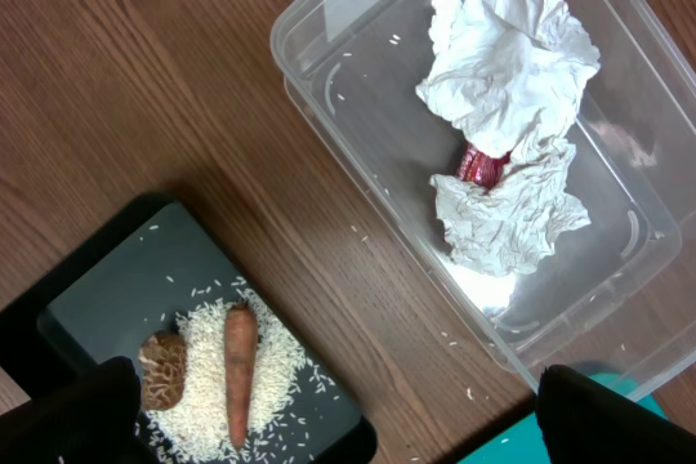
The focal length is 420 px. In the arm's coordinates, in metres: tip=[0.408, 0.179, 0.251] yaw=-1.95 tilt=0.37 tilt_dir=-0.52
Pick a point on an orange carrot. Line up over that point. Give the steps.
Orange carrot: at (240, 322)
Spot straight below the gripper: (321, 247)
Error right in the picture ~ -0.064 m
Error up in the picture ~ -0.057 m
Picture right, in the arm's axes = (cos(yaw), sin(yaw)) = (cos(-1.95), sin(-1.95)) = (-0.370, -0.929)
Picture up, in the arm's axes = (-sin(yaw), cos(yaw)) = (0.929, -0.370)
Move = error right * picture right + error up * picture up = -0.064 * (-0.370, -0.929) + (-0.057) * (0.929, -0.370) = (-0.029, 0.081) m
Goal = tip + move = (0.408, 0.179) + (-0.029, 0.081) = (0.379, 0.260) m
Distance to move = sqrt((-0.029)**2 + 0.081**2) = 0.086 m
Lined up before the move (within 0.02 m)? 0.086 >= 0.02, so no
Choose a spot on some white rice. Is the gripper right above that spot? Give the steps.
White rice: at (191, 424)
Spot straight below the gripper: (321, 247)
Error right in the picture ~ -0.111 m
Error up in the picture ~ -0.152 m
Picture right, in the arm's axes = (cos(yaw), sin(yaw)) = (cos(-1.95), sin(-1.95)) = (-0.370, -0.929)
Picture up, in the arm's axes = (-sin(yaw), cos(yaw)) = (0.929, -0.370)
Move = error right * picture right + error up * picture up = -0.111 * (-0.370, -0.929) + (-0.152) * (0.929, -0.370) = (-0.100, 0.159) m
Goal = tip + move = (0.408, 0.179) + (-0.100, 0.159) = (0.308, 0.338) m
Distance to move = sqrt((-0.100)**2 + 0.159**2) = 0.188 m
Lined up (within 0.02 m)? 0.188 >= 0.02, so no
